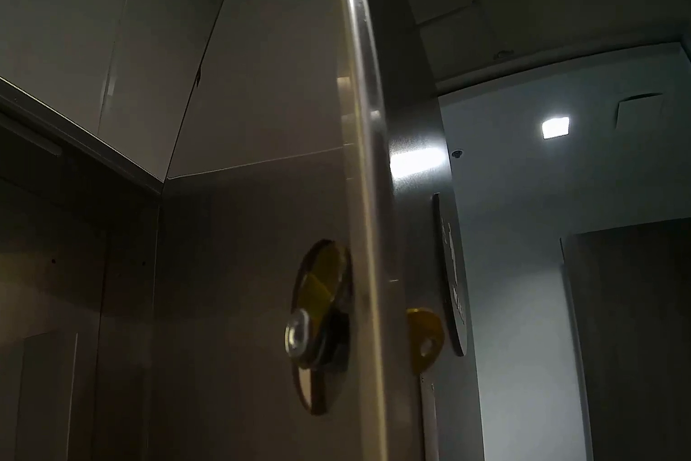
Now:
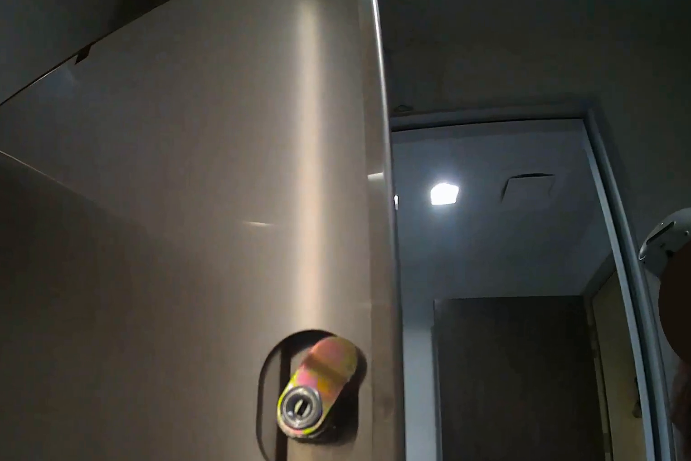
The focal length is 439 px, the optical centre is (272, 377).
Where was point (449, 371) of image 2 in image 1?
[585, 311]
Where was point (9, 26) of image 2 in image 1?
[171, 77]
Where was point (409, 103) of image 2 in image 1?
[509, 48]
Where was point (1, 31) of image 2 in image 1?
[167, 83]
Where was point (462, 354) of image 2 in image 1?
[598, 291]
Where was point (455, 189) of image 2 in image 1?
[566, 120]
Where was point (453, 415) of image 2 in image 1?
[594, 357]
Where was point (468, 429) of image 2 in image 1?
[612, 370]
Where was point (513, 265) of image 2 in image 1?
[638, 190]
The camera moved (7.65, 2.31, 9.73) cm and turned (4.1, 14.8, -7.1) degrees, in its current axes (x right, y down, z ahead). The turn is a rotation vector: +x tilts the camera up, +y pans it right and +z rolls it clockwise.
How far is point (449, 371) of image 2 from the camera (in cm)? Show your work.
Same point in image 1: (585, 311)
Lens distortion: too large to triangulate
Estimated depth ≈ 271.7 cm
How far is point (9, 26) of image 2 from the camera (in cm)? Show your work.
Same point in image 1: (171, 77)
Lens distortion: too large to triangulate
Estimated depth ≈ 40.1 cm
